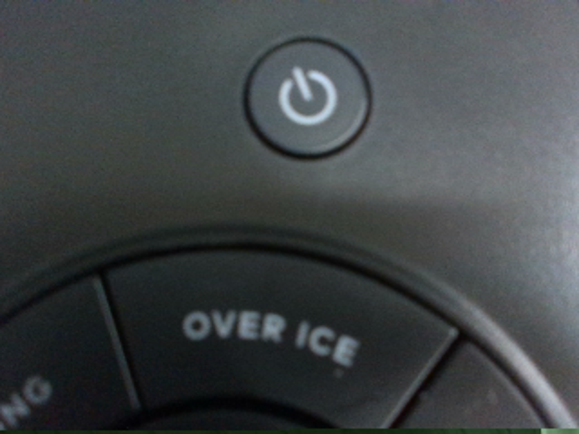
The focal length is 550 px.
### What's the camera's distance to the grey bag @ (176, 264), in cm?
Grey bag not found.

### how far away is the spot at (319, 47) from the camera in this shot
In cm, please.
Roughly 5.6 centimetres.

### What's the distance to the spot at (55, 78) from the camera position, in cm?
Roughly 5.5 centimetres.

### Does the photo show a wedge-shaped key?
Yes.

